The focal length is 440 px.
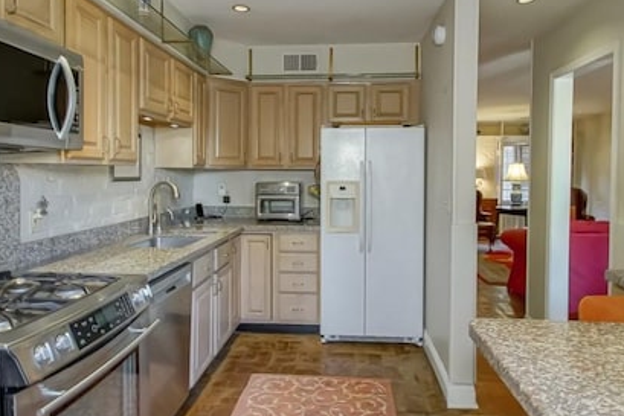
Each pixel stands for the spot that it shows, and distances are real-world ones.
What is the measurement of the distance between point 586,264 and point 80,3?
4102mm

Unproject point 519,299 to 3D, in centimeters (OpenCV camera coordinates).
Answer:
(222, 95, 474)

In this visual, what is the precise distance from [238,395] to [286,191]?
183cm

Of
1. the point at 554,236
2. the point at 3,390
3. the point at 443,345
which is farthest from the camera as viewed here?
the point at 554,236

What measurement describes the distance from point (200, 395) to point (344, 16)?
278 cm

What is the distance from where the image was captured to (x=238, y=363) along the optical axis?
329 centimetres

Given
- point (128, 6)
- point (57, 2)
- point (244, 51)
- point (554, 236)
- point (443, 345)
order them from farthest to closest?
1. point (244, 51)
2. point (554, 236)
3. point (443, 345)
4. point (128, 6)
5. point (57, 2)

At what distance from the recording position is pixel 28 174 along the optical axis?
2.07 m

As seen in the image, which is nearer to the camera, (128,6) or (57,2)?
(57,2)

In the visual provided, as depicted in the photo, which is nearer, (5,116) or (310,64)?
(5,116)

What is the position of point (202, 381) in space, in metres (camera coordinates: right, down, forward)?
(-0.71, 1.11, 3.01)

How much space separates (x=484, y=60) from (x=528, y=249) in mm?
2018

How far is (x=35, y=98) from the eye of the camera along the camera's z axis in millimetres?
1564

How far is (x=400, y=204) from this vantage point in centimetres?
345

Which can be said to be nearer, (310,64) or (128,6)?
(128,6)

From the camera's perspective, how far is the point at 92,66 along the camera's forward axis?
2002 millimetres

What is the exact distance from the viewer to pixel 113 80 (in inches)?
86.1

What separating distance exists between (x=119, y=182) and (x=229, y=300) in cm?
122

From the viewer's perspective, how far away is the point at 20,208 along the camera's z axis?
2033mm

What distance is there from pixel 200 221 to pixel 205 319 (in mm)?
1218

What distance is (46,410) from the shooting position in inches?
52.1

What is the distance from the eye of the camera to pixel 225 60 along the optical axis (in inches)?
159

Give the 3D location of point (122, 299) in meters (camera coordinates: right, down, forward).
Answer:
(-0.72, 0.34, 1.75)
